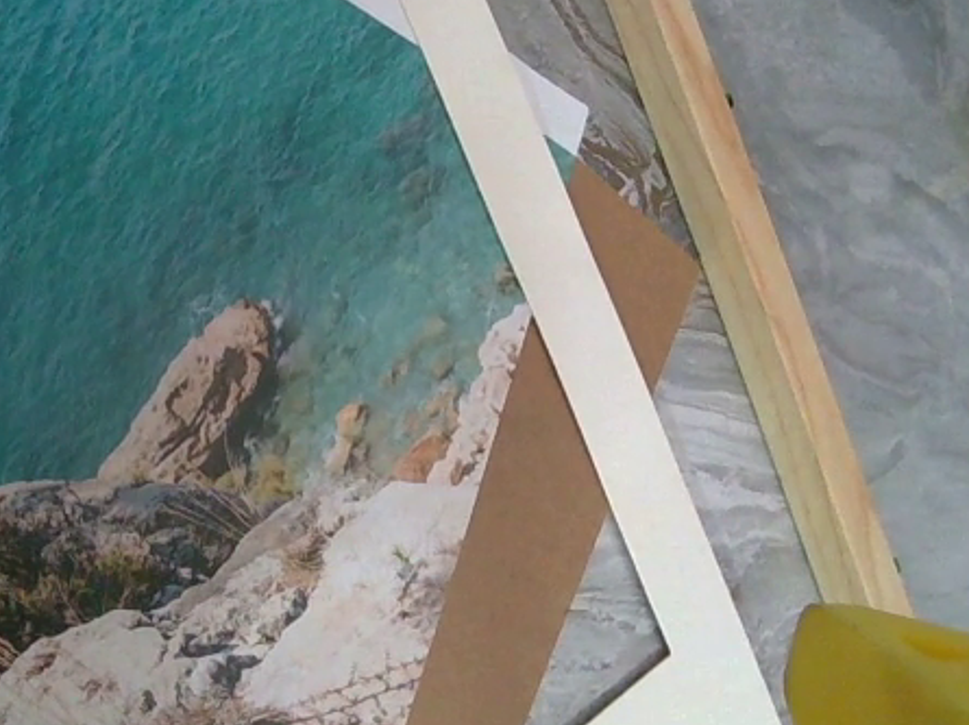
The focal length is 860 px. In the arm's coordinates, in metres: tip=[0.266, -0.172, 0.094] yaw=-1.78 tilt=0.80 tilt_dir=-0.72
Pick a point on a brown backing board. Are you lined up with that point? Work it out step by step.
Brown backing board: at (534, 573)
Going straight down, the gripper lands at: (195, 602)
Gap right in the picture ≈ 0.078 m
Gap up in the picture ≈ 0.004 m
Picture right, in the arm's axes = (cos(yaw), sin(yaw)) = (cos(-1.78), sin(-1.78)) = (-0.208, -0.978)
Picture up, in the arm's axes = (-sin(yaw), cos(yaw)) = (0.978, -0.208)
Move = gap right · picture right + gap up · picture up = 0.078 · (-0.208, -0.978) + 0.004 · (0.978, -0.208) = (-0.012, -0.077) m
Target = tip + move = (0.266, -0.172) + (-0.012, -0.077) = (0.254, -0.249) m
Length of the move = √((-0.012)² + (-0.077)²) = 0.078 m
Lined up (within 0.02 m)? 0.078 ≥ 0.02, so no
